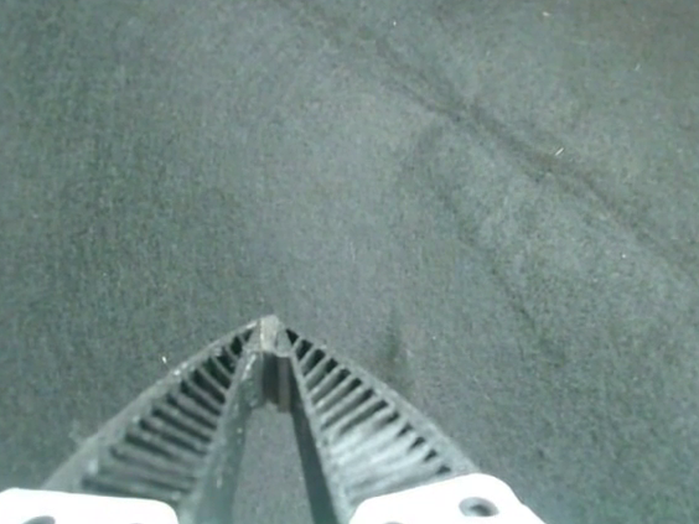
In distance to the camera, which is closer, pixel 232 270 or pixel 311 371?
pixel 311 371

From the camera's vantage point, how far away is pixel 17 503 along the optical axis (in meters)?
0.071

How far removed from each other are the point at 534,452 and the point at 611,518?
0.085 ft

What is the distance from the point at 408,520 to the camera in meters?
0.074

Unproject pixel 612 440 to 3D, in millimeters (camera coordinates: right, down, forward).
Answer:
(73, 50, 163)

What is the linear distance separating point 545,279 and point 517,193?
0.095 ft

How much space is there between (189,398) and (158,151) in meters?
0.095

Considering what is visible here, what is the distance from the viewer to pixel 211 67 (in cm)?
18.1

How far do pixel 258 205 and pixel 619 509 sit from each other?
0.131 meters

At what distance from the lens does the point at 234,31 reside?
7.35 inches

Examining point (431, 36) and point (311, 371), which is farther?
point (431, 36)

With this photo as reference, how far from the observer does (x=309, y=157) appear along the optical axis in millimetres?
176

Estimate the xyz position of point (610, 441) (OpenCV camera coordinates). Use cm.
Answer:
(7.3, 5.0, 16.2)

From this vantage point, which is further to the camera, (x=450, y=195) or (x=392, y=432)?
(x=450, y=195)

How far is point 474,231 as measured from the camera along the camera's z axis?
176 mm

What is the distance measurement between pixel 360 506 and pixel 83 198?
0.413ft

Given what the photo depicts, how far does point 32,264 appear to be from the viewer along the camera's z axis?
15.4cm

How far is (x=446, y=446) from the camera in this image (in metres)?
0.090

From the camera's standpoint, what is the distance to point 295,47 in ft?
0.617

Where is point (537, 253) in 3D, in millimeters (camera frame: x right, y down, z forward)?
(58, -3, 177)

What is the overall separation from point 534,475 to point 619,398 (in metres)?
0.034
